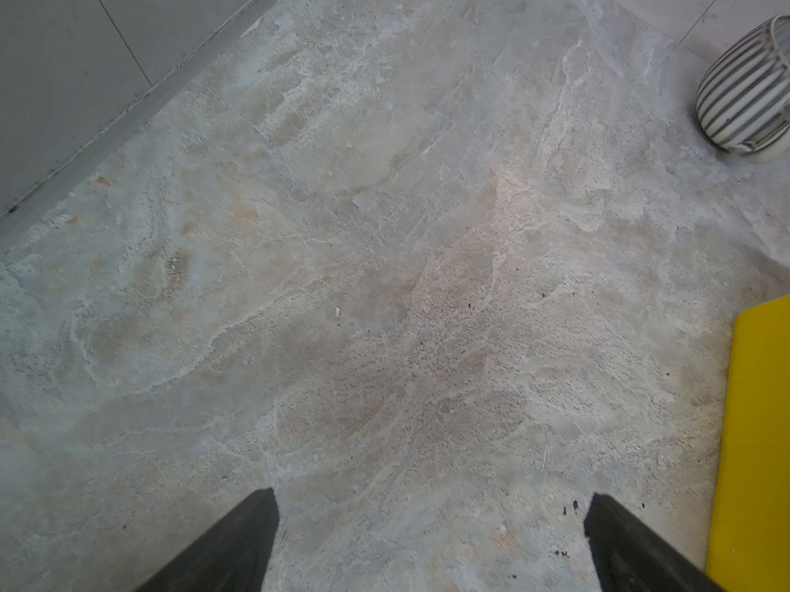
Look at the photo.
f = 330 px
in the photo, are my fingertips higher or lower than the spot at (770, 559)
higher
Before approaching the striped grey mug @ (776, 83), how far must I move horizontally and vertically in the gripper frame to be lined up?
right 28.3 cm, then up 12.0 cm
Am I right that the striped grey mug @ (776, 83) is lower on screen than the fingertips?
no
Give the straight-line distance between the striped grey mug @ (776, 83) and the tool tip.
40.0 cm
